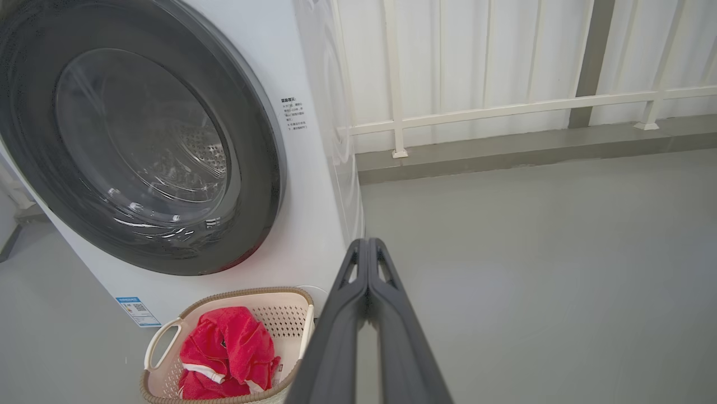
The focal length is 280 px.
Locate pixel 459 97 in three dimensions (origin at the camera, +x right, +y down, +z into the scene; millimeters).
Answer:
(469, -464, 1215)

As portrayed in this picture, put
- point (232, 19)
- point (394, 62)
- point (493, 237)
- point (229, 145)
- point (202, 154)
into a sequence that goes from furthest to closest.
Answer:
point (394, 62) → point (493, 237) → point (202, 154) → point (229, 145) → point (232, 19)

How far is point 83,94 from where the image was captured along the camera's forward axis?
17.15 inches

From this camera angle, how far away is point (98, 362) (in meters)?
0.642

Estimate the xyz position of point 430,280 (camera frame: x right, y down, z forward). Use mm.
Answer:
(194, 203, 695)

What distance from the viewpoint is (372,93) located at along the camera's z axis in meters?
1.192

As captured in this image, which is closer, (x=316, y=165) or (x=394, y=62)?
(x=316, y=165)

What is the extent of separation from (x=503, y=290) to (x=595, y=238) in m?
0.336

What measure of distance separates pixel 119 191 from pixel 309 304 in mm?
429

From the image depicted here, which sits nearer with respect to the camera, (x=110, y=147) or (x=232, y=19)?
(x=232, y=19)

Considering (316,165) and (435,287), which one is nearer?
(316,165)

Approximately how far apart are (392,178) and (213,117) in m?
0.911

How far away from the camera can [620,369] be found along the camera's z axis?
429 mm

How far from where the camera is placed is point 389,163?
123.0 centimetres

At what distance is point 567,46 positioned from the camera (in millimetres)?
1103

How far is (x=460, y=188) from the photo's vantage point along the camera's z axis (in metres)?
1.081

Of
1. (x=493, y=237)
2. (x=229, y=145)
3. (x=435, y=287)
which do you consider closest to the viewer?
(x=229, y=145)

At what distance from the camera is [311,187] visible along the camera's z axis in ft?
1.518

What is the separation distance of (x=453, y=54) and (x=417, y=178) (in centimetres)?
54.2

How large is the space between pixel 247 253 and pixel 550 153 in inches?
49.77

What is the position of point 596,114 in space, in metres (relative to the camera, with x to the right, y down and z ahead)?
(1.167, -0.416, 1.261)

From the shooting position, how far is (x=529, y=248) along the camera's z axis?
729 mm

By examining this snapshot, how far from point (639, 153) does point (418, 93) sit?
0.952m
